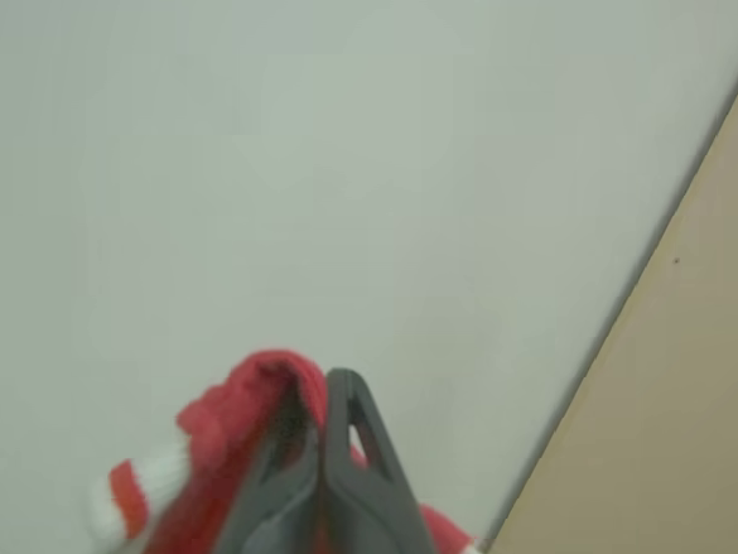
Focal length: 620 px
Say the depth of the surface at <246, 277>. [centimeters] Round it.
Around 59 cm.

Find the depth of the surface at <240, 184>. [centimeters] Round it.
About 57 cm.

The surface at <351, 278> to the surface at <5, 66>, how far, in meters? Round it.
I'd say 0.36 m.

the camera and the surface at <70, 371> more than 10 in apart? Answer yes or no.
yes

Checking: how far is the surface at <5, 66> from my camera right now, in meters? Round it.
I'd say 0.41 m.

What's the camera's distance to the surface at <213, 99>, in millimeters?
It's roughly 529 mm from the lens.

